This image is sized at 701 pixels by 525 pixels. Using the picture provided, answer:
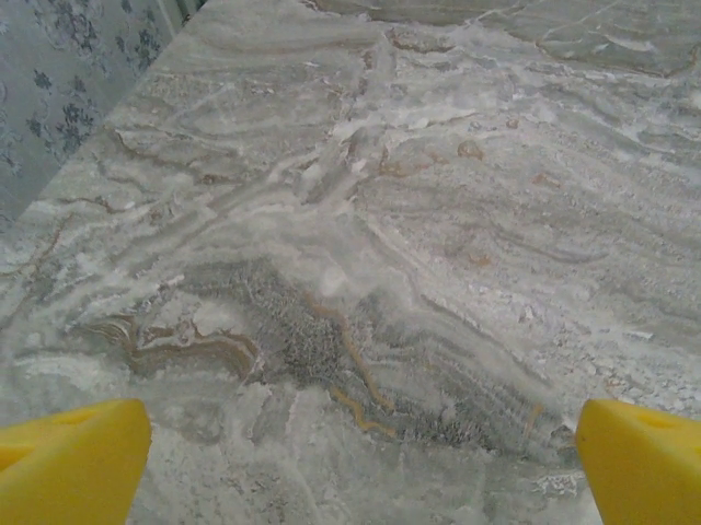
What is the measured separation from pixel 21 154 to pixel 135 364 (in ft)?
0.672

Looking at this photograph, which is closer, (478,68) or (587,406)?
(587,406)

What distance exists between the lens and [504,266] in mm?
189

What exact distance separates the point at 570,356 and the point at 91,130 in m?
0.367

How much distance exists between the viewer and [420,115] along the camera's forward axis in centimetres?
25.6

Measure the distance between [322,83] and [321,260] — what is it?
14.7cm

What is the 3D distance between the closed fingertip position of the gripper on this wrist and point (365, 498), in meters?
0.063

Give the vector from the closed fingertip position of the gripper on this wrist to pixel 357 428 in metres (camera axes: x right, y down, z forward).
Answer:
(-0.001, 0.024, 0.060)

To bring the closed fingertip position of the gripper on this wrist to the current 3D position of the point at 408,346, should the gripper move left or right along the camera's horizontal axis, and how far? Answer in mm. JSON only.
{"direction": "right", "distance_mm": 19}

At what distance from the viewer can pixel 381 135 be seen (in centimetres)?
24.8

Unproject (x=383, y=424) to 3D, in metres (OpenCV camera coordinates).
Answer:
(0.010, 0.058, 0.153)

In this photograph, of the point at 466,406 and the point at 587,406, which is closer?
the point at 587,406

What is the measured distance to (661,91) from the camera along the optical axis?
25.2 centimetres

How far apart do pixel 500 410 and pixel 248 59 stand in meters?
0.287

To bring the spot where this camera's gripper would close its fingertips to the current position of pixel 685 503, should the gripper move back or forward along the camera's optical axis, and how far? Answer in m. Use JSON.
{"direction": "back", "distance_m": 0.029}

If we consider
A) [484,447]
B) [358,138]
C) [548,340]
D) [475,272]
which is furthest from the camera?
[358,138]

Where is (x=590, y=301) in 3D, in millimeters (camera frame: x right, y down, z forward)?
(97, 16, 175)

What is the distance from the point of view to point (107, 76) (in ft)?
1.136

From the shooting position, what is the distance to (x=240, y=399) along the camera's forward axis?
0.163 meters

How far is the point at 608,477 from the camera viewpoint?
3.23 inches

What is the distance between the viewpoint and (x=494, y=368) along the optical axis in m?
0.162

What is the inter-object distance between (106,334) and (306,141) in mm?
144

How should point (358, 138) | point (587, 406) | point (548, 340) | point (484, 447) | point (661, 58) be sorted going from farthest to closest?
1. point (661, 58)
2. point (358, 138)
3. point (548, 340)
4. point (484, 447)
5. point (587, 406)

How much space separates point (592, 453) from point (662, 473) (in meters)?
0.021

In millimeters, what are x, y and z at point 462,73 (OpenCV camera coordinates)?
(70, -123, 278)

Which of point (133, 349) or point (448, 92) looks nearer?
point (133, 349)

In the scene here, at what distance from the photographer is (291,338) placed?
17.6cm
